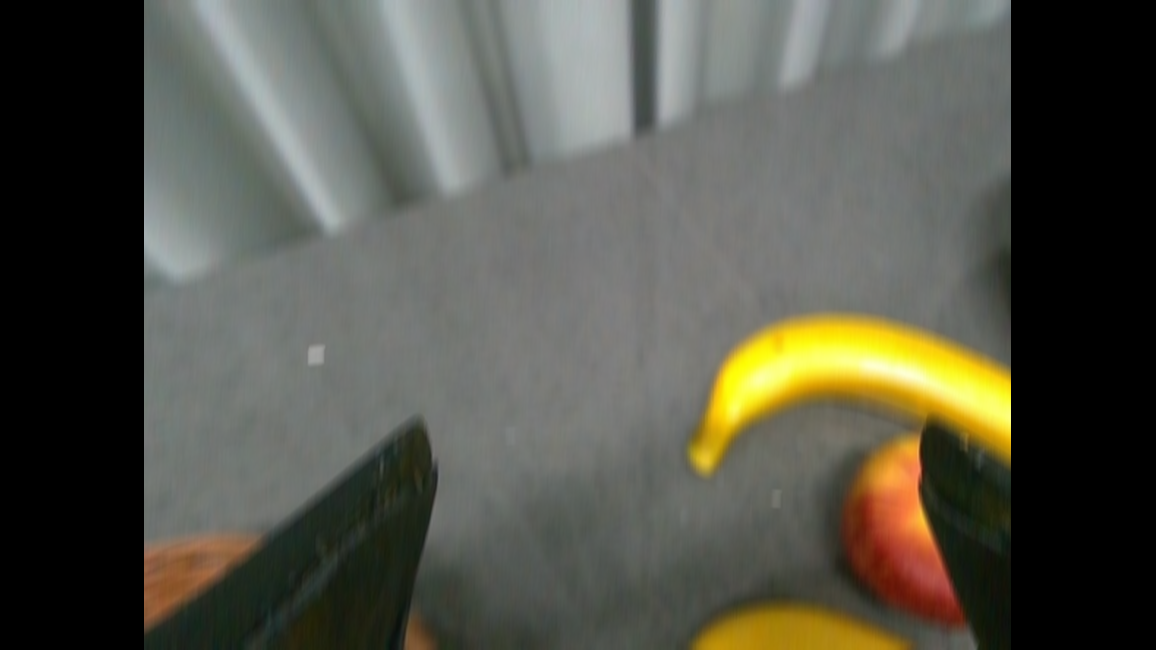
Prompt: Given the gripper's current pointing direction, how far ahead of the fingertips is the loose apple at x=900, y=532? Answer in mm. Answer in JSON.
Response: {"estimate_mm": 65}

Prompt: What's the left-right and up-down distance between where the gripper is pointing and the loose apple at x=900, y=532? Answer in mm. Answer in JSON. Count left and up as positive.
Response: {"left_mm": -97, "up_mm": -108}

